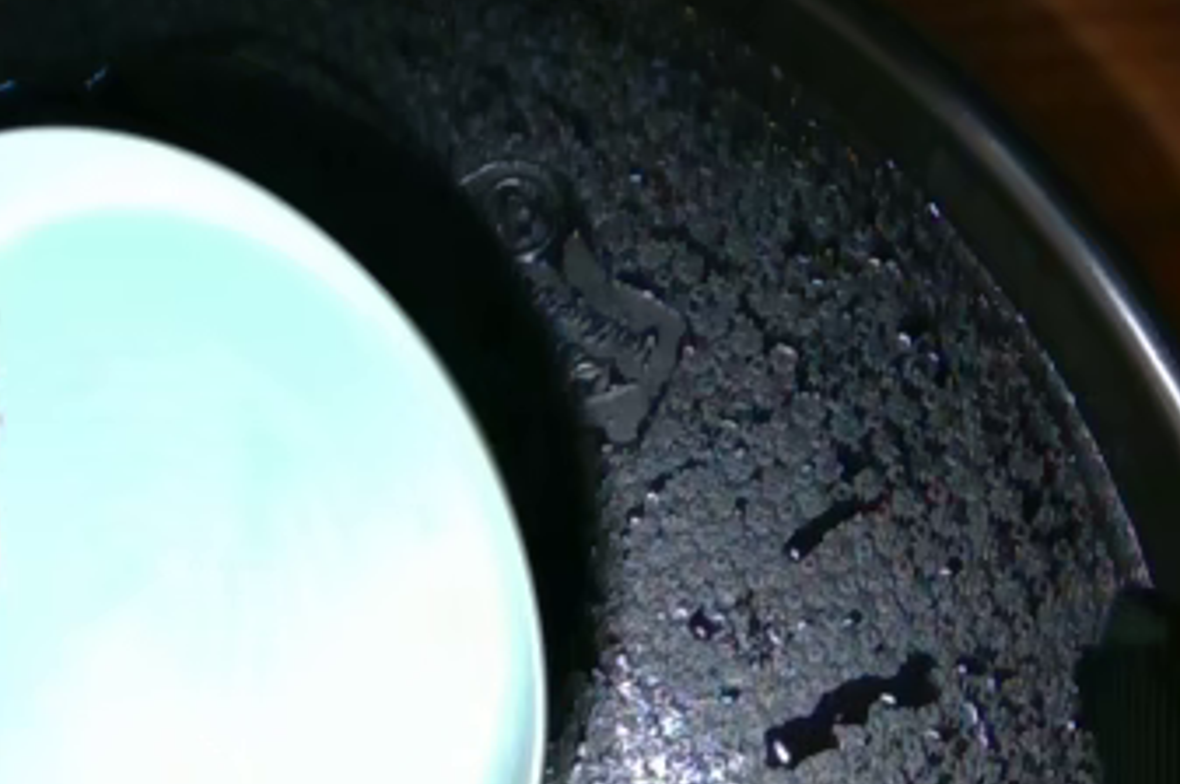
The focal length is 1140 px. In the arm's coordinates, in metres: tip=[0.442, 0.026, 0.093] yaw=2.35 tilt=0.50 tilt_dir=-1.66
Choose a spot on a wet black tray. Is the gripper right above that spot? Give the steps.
Wet black tray: pixel (849, 435)
Spot straight below the gripper: (702, 468)
Error right in the picture ≈ 0.023 m
Error up in the picture ≈ 0.007 m
Picture right, in the arm's axes = (cos(yaw), sin(yaw)) = (cos(2.35), sin(2.35)) = (-0.703, 0.711)
Picture up, in the arm's axes = (-sin(yaw), cos(yaw)) = (-0.711, -0.703)
Move = error right · picture right + error up · picture up = 0.023 · (-0.703, 0.711) + 0.007 · (-0.711, -0.703) = (-0.021, 0.011) m
Target = tip + move = (0.442, 0.026) + (-0.021, 0.011) = (0.421, 0.037) m
Length of the move = √((-0.021)² + 0.011²) = 0.024 m
Lined up (within 0.02 m)? 0.024 ≥ 0.02, so no
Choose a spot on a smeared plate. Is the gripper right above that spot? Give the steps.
Smeared plate: pixel (243, 628)
Spot straight below the gripper: (702, 468)
Error right in the picture ≈ -0.087 m
Error up in the picture ≈ -0.037 m
Picture right, in the arm's axes = (cos(yaw), sin(yaw)) = (cos(2.35), sin(2.35)) = (-0.703, 0.711)
Picture up, in the arm's axes = (-sin(yaw), cos(yaw)) = (-0.711, -0.703)
Move = error right · picture right + error up · picture up = -0.087 · (-0.703, 0.711) + (-0.037) · (-0.711, -0.703) = (0.087, -0.036) m
Target = tip + move = (0.442, 0.026) + (0.087, -0.036) = (0.529, -0.010) m
Length of the move = √(0.087² + (-0.036)²) = 0.094 m
Lined up (within 0.02 m)? 0.094 ≥ 0.02, so no
